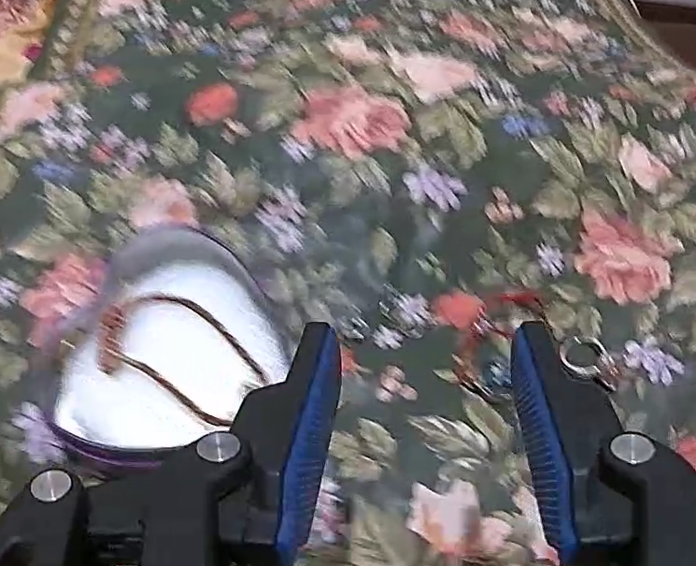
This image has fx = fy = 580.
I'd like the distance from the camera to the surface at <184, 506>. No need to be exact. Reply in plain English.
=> The estimated depth of the surface at <184, 506> from the camera is 3 in.
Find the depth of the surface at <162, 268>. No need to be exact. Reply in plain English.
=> In this image, the depth of the surface at <162, 268> is roughly 9 in.
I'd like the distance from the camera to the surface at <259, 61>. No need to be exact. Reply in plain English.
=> Looking through the camera, the surface at <259, 61> is about 13 in away.
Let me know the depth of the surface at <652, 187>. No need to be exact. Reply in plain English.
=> The distance between the lens and the surface at <652, 187> is 11 in.
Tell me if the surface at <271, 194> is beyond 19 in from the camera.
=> Nope
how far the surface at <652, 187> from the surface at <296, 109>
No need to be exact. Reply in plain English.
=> Measured in 3D, the distance from the surface at <652, 187> to the surface at <296, 109> is 8 in.
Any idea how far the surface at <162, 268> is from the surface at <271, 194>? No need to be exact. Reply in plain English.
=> The surface at <162, 268> and the surface at <271, 194> sit about 3 in from each other.
